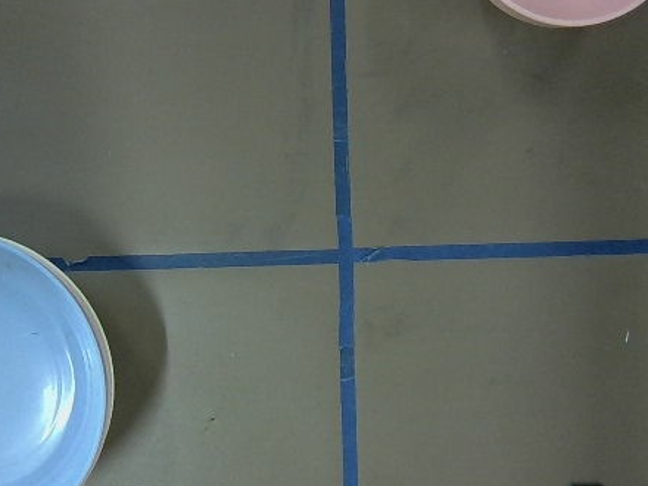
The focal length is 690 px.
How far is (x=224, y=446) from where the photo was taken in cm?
46.9

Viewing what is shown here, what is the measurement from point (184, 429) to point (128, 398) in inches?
1.74

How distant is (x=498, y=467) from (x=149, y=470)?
0.790 feet

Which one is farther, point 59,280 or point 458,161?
point 458,161

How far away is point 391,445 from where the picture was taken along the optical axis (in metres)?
0.470

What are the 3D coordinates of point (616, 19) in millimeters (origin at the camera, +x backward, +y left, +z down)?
(-463, -194, -148)

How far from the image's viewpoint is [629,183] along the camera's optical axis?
0.469m

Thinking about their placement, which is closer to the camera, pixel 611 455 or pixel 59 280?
pixel 59 280

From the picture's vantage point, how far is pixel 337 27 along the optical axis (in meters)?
0.460

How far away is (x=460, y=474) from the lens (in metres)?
0.471

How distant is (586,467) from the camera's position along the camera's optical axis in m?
0.474

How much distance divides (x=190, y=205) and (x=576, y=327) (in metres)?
0.275

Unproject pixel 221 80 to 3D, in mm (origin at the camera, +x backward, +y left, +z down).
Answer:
(-460, 69, -109)

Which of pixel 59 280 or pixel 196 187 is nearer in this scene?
pixel 59 280

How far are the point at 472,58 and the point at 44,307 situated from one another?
13.01 inches

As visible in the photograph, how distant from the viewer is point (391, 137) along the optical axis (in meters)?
0.464

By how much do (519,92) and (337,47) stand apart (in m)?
0.125

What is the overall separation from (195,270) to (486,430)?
22.8cm

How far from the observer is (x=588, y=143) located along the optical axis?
0.467 meters

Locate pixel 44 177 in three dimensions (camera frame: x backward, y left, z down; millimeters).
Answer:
(-460, 189, -45)

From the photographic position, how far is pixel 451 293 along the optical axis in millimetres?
468
